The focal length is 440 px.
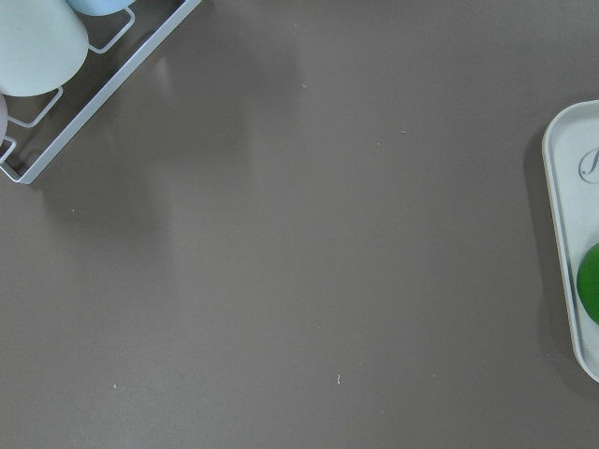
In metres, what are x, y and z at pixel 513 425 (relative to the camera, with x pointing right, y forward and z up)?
(0.167, 0.340, -0.156)

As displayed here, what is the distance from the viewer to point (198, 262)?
1.190 feet

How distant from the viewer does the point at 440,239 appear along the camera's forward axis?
0.349m

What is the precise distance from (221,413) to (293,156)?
22.0cm

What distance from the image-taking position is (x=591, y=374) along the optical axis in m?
0.325

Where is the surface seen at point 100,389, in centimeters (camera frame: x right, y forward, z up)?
(-16.7, 36.4, -13.6)

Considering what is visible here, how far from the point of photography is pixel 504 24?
1.154ft

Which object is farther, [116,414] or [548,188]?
[116,414]

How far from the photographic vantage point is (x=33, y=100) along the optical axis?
14.77 inches

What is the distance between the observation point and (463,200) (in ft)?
1.146

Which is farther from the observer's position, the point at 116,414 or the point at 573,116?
the point at 116,414

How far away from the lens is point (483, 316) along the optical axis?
345 millimetres

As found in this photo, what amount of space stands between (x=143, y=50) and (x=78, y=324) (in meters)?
0.238

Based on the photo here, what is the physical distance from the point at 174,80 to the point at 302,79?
0.109 m

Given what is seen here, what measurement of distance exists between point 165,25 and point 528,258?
35.3cm

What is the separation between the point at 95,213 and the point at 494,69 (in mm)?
351

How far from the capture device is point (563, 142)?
0.343m

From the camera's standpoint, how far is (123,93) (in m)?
0.373

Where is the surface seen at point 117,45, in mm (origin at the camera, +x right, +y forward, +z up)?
(-156, 372, 156)

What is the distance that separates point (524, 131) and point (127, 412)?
1.303 ft
